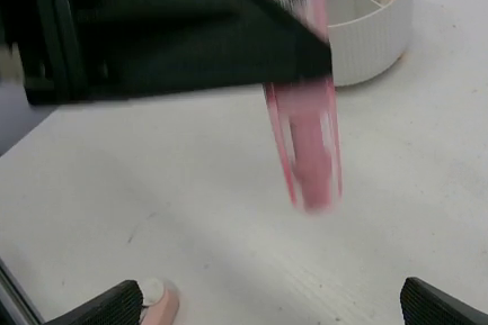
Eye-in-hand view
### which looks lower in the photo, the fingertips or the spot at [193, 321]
The spot at [193, 321].

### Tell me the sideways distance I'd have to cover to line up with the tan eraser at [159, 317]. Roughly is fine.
10 centimetres to the left.

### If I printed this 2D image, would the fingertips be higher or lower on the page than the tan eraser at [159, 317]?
Higher.

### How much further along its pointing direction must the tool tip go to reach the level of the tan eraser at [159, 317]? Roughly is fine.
10 centimetres.

